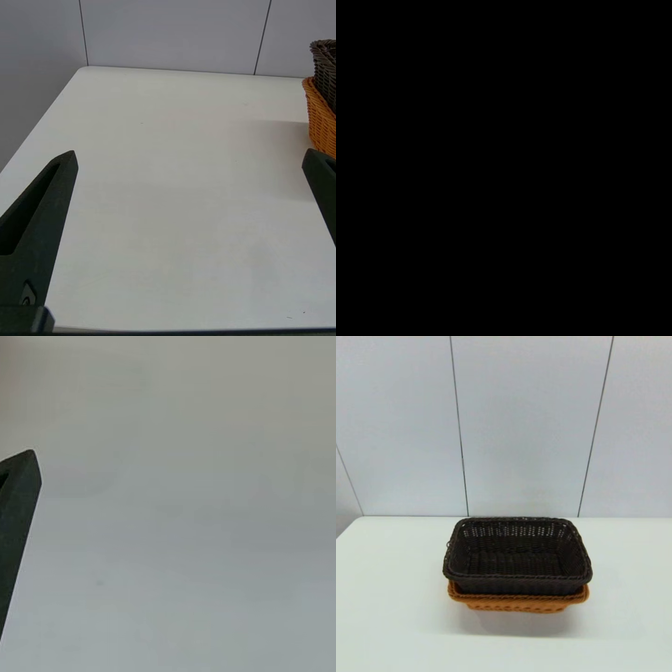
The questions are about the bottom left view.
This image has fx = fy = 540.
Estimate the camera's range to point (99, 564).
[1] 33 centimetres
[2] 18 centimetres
[1]
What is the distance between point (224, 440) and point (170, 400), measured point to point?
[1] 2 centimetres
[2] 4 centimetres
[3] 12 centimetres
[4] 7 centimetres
[4]
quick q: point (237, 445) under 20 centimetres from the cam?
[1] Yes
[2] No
[2]
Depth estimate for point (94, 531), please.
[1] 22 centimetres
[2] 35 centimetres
[2]
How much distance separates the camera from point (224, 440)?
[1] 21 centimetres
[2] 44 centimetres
[2]
